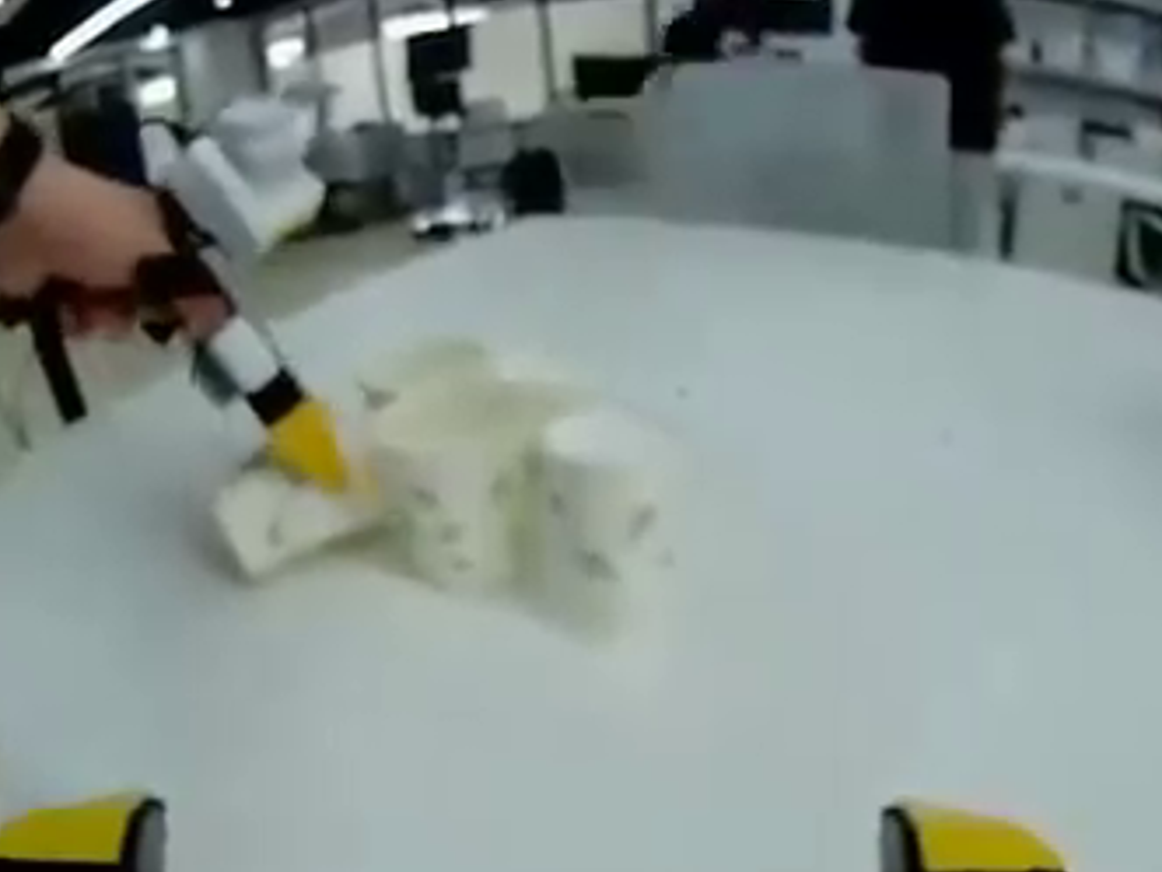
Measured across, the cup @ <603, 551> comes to 6 cm.
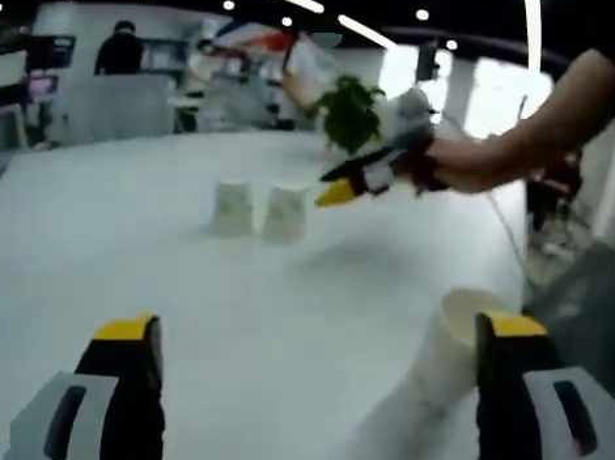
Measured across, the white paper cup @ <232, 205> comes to 6 cm.
